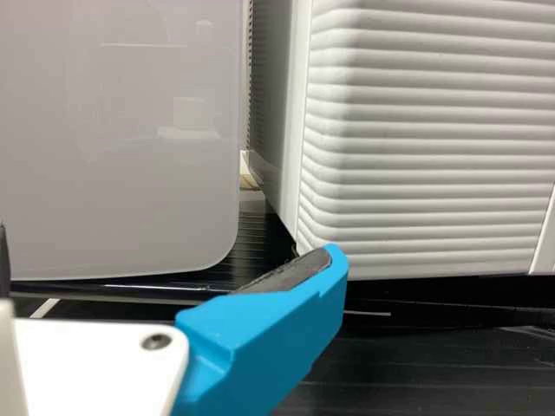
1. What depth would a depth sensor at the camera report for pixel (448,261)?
10.6 inches
